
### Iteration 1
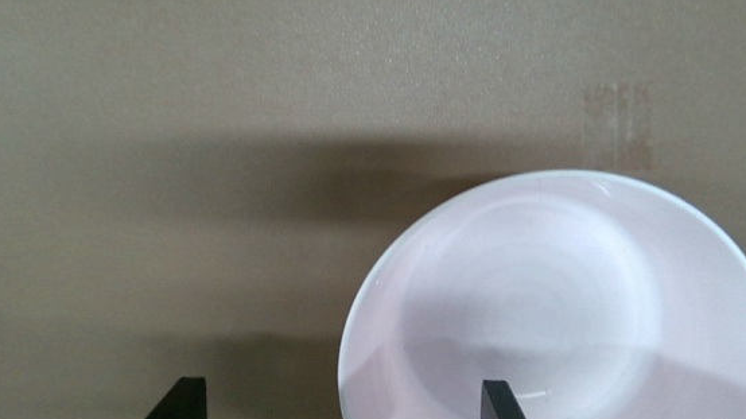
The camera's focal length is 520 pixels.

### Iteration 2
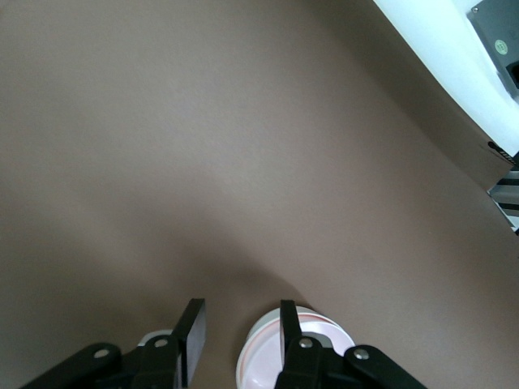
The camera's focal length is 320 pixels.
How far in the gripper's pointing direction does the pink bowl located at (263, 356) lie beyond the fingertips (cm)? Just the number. 13.7
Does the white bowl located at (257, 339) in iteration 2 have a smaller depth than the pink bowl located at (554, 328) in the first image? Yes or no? No.
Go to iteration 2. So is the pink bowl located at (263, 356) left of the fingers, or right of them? right
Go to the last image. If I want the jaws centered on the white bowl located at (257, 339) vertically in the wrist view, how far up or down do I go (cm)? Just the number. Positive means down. 9.3
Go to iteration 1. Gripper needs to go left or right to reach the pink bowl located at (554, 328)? right
